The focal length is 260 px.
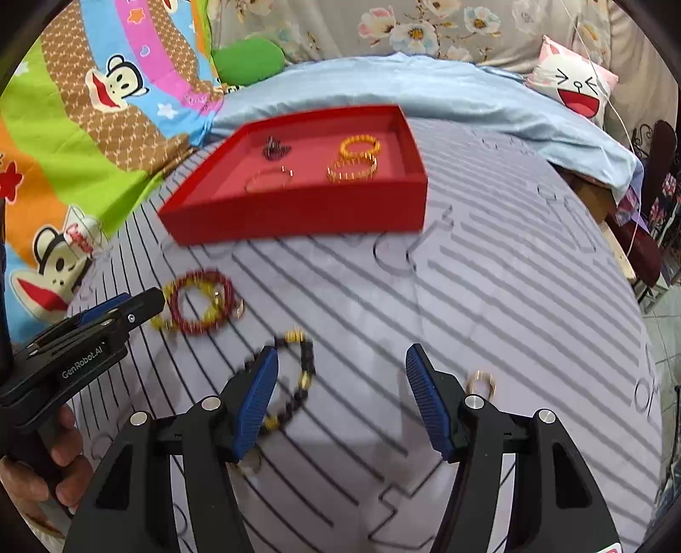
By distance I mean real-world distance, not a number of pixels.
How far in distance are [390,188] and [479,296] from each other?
9.5 cm

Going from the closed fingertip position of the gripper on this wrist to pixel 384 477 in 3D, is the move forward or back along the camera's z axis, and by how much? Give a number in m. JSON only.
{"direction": "back", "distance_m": 0.023}

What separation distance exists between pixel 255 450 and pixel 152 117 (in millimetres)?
674

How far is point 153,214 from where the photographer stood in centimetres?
30.2

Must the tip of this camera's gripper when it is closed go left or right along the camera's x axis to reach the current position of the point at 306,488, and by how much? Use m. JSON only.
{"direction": "left", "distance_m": 0.020}

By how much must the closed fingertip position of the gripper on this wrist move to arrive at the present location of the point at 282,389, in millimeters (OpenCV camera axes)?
(-36, 24, 14)

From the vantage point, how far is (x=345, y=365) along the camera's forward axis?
0.484 ft

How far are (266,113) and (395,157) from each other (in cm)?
37.2

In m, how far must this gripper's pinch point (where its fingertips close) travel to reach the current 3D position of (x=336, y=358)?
0.023

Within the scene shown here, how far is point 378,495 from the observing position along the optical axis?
100 mm

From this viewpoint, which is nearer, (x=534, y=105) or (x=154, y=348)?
(x=154, y=348)

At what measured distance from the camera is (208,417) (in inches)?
2.59

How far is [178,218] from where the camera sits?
0.201 m

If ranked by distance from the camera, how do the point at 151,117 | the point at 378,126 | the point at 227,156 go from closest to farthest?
the point at 227,156, the point at 378,126, the point at 151,117

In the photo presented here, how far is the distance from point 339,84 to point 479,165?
46.7 cm

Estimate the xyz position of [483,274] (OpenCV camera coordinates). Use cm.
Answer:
(10.2, -0.9, 17.1)

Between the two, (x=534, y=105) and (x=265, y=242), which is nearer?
(x=265, y=242)

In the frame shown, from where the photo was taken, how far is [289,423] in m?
0.130

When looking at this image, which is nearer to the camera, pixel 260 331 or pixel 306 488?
pixel 306 488

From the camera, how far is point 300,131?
34.6 cm

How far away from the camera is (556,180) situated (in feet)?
0.797

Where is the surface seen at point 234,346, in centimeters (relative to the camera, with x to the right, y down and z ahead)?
(-7.3, 4.1, 16.4)

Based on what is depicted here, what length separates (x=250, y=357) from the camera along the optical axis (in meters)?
0.158

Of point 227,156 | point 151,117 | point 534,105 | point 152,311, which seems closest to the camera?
point 152,311

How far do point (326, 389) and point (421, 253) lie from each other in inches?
4.62

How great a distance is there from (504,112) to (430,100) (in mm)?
166

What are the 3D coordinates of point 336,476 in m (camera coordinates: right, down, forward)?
(-0.003, 0.097, 0.109)
